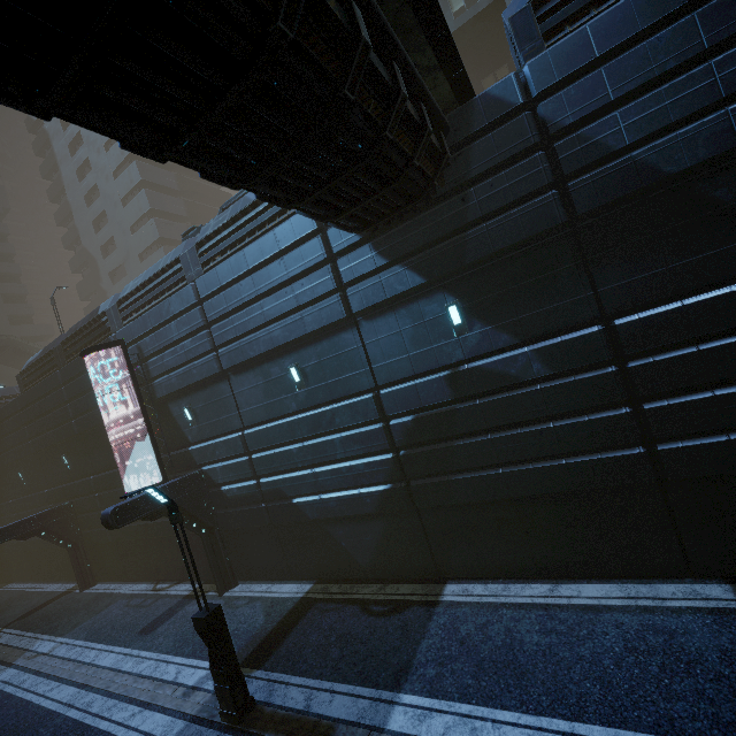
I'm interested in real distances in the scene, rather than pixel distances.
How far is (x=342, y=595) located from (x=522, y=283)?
427 inches

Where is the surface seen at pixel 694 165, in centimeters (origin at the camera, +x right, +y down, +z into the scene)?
(623, -388, 703)

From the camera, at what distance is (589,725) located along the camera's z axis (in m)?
5.94

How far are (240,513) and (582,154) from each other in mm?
15439

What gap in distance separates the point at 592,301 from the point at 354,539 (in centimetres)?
989

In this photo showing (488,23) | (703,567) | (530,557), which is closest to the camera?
(703,567)

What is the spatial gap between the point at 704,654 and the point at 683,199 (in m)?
8.42

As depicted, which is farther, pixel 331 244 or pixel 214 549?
pixel 214 549

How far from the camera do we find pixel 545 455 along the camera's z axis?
8.95 metres

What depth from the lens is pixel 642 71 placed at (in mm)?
7191

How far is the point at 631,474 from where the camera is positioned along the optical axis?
26.8 ft

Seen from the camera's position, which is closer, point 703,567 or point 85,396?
point 703,567

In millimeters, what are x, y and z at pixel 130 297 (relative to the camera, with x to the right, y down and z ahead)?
(-10668, -3177, 16531)

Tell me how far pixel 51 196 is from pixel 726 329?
201ft

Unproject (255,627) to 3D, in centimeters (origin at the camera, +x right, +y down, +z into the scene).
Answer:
(-355, 821, 1165)

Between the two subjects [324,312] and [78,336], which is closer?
[324,312]

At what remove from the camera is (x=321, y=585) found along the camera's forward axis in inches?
506

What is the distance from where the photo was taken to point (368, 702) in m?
7.67

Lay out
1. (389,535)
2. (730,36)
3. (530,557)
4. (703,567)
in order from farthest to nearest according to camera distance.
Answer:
(389,535) > (530,557) > (703,567) > (730,36)

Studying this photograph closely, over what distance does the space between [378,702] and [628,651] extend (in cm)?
498

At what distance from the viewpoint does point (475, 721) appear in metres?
6.57

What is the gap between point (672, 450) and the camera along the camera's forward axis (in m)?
7.77

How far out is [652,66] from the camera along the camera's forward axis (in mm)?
7113
